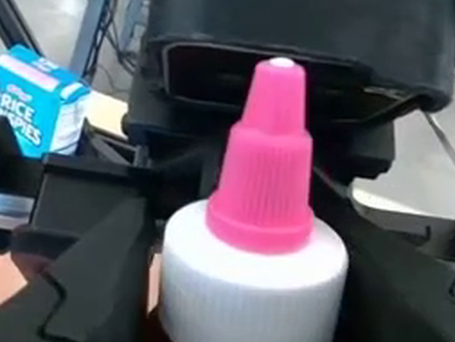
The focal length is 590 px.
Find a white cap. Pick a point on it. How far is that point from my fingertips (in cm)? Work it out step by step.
Where the fingertips would meet: pixel (237, 226), depth ≈ 10.9 cm
White cap: pixel (249, 303), depth ≈ 7.8 cm
Forward = object depth - fingertip depth = 7.8 - 10.9 = -3.1 cm
Right of the fingertips ≈ -0.1 cm
Down from the fingertips ≈ 0.5 cm
Distance = sqrt(forward^2 + right^2 + down^2) = sqrt((-3.1)^2 + (-0.1)^2 + 0.5^2) = 3.1 cm
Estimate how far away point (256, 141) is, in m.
0.080
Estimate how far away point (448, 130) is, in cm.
359.3
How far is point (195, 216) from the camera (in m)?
0.089
